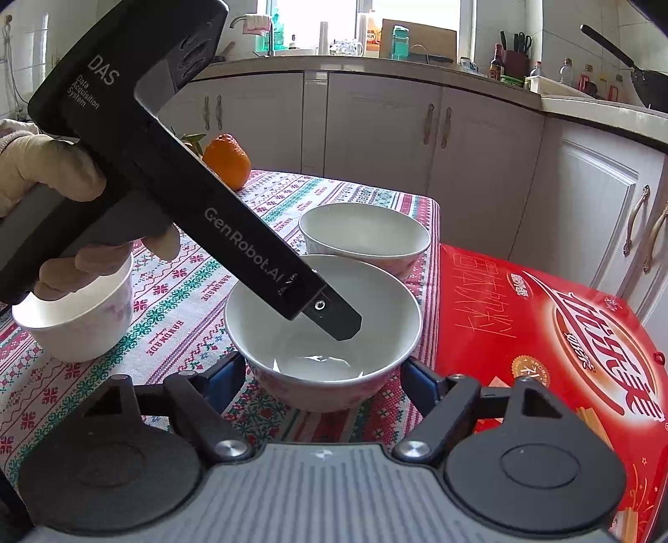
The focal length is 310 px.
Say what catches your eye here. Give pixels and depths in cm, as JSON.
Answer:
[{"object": "orange", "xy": [227, 161], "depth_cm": 43.1}, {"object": "white bowl", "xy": [278, 342], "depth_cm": 17.2}, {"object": "red gift box", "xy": [563, 334], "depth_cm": 24.3}]

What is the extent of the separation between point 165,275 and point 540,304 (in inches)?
15.54

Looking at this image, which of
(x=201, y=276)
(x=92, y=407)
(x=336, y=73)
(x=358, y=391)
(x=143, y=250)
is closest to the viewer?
(x=92, y=407)

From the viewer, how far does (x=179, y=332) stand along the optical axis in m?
0.217

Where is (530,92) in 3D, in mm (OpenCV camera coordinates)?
(655, -614, 677)

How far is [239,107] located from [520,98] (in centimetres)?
99.0

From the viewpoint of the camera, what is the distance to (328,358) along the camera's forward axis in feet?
0.579

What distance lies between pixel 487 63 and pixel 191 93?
1.308 metres

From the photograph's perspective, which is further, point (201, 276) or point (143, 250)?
point (143, 250)

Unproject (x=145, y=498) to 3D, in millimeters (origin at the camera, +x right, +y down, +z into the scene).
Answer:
(-30, 35, 36)

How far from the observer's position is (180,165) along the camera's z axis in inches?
3.22

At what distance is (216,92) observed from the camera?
97.7 centimetres

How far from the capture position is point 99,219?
0.338ft

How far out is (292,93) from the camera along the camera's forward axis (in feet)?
3.063

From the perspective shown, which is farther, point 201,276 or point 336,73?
point 336,73

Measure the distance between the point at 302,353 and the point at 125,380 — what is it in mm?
110

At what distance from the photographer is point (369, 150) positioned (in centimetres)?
99.3

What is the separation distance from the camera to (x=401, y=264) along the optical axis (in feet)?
0.721
